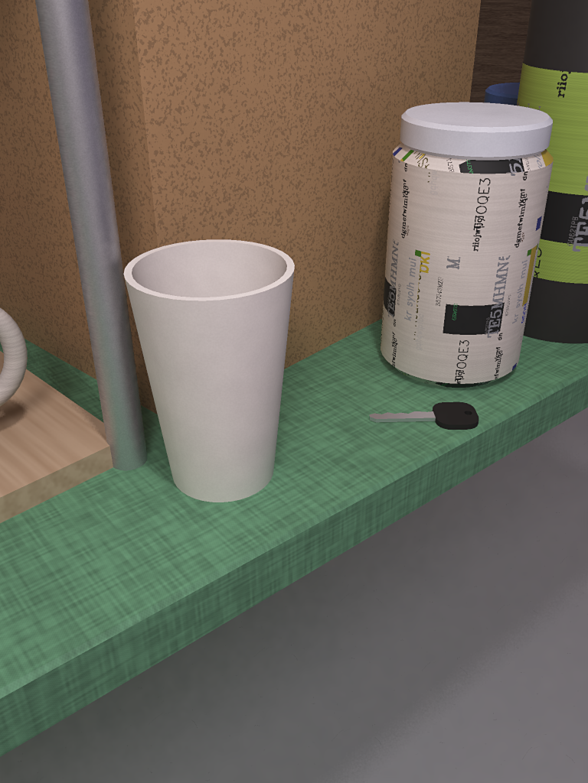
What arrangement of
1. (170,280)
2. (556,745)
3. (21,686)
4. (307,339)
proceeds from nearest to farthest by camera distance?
(21,686) → (170,280) → (307,339) → (556,745)

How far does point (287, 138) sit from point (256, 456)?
0.163 m

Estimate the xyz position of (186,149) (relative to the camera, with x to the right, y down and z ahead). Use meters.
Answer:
(-0.047, -0.106, 0.319)

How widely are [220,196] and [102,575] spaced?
179 mm

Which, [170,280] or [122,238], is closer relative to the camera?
[170,280]

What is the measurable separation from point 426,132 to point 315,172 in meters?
0.066

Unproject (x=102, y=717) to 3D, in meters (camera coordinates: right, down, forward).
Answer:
(-0.244, 0.416, 0.927)

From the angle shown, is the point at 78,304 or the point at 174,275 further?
the point at 78,304

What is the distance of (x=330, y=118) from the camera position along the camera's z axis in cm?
38.1

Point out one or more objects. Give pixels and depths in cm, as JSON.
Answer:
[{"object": "key", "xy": [439, 414], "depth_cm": 37.7}, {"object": "cup", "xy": [214, 358], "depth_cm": 27.6}]

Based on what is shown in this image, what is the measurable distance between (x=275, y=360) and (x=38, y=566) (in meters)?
0.124

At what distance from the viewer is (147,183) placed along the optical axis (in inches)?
12.35

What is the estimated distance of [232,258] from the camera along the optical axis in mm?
319

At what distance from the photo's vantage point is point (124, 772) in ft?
2.832

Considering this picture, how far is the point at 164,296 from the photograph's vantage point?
0.265 meters

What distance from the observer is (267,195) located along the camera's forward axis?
36.7cm

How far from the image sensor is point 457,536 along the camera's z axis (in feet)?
3.994

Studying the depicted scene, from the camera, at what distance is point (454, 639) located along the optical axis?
3.384ft
